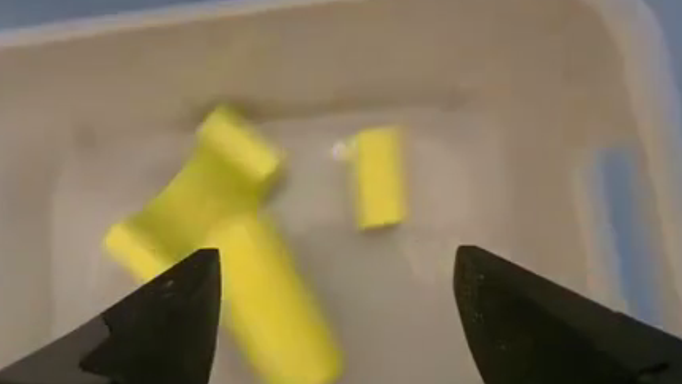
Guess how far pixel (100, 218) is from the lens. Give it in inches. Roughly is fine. about 8 inches
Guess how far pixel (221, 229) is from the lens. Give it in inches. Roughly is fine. about 7 inches
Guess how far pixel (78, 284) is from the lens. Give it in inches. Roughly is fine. about 7 inches
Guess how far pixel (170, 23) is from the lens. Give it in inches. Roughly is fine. about 6 inches
